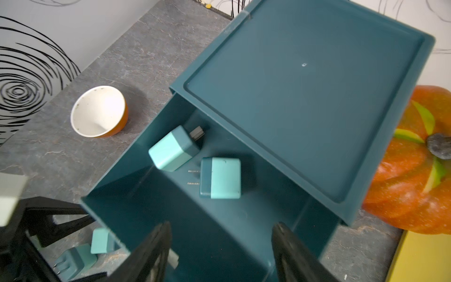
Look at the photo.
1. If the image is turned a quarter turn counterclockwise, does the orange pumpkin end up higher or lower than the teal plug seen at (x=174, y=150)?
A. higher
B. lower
A.
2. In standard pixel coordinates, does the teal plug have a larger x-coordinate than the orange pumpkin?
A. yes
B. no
B.
